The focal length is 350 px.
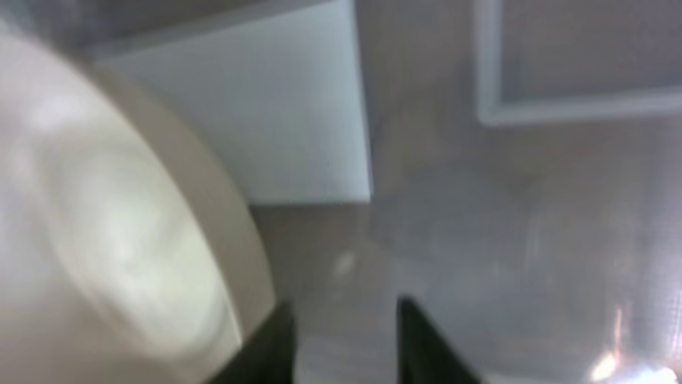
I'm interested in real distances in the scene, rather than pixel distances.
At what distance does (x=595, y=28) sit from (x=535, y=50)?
1.6 cm

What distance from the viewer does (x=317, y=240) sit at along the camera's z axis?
15.2 centimetres

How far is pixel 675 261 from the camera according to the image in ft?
0.372

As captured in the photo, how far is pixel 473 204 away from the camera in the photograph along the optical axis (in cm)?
12.8

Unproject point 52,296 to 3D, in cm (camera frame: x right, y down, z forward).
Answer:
(-16.4, 6.1, 19.7)

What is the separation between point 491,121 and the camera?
4.66 inches

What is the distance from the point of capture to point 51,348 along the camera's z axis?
0.623 ft

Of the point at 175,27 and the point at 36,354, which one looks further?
the point at 36,354

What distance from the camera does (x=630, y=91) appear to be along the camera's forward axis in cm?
10.4

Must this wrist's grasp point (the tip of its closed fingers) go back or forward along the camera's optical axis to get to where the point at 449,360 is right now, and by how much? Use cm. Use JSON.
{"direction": "back", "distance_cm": 3.1}

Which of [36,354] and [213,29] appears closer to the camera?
[213,29]

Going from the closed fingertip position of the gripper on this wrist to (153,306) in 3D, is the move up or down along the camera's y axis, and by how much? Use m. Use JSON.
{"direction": "down", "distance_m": 0.028}

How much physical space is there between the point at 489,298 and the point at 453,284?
14 mm

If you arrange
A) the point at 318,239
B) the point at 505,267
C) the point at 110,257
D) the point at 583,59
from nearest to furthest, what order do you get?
the point at 583,59 < the point at 505,267 < the point at 318,239 < the point at 110,257

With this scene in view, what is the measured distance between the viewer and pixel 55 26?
0.168 m

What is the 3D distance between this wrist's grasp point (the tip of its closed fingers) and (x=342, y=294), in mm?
62

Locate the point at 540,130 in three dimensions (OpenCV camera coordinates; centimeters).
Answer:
(6.8, -2.0, 11.4)

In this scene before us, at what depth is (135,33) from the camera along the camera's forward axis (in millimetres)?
154

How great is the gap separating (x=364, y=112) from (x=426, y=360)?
9.1cm

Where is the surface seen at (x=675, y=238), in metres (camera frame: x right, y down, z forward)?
(0.110, 0.016, 0.112)

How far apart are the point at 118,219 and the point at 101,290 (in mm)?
50

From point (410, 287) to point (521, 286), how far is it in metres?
0.042

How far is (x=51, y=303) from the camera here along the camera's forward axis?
0.196 m

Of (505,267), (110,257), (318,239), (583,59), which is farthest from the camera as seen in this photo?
(110,257)

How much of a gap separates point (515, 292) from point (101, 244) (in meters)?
0.204

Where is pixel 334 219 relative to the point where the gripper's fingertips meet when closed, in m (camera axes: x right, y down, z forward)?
(-0.001, -0.023, 0.052)

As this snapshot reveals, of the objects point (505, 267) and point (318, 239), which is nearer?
point (505, 267)
